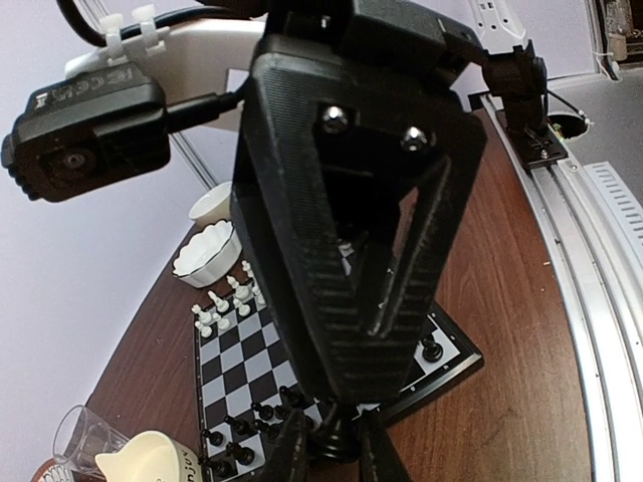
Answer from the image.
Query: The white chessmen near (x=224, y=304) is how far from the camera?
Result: Roughly 17.3 inches.
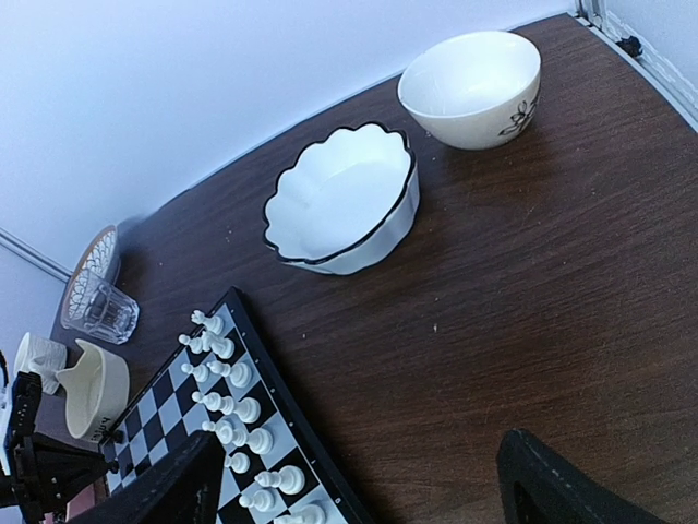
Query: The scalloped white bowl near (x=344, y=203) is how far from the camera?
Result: Roughly 12.8 inches.
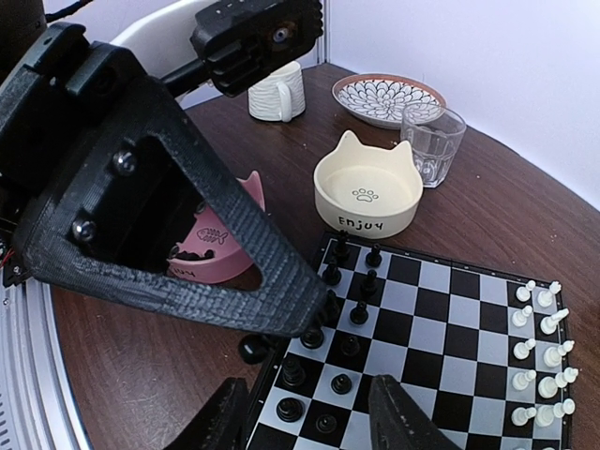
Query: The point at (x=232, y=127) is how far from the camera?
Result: Roughly 20.6 inches.
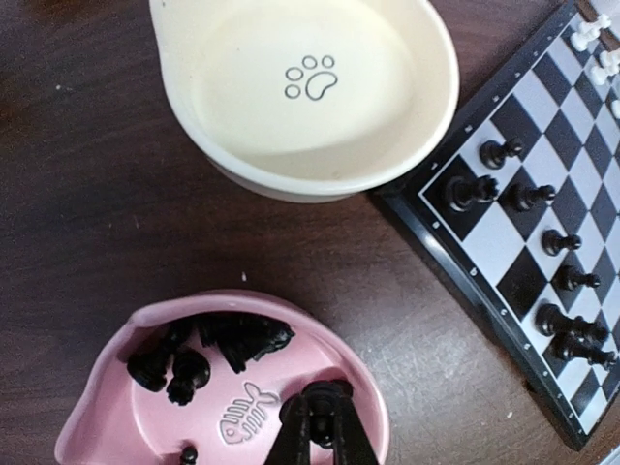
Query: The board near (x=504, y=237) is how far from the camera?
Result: Roughly 6.0 inches.
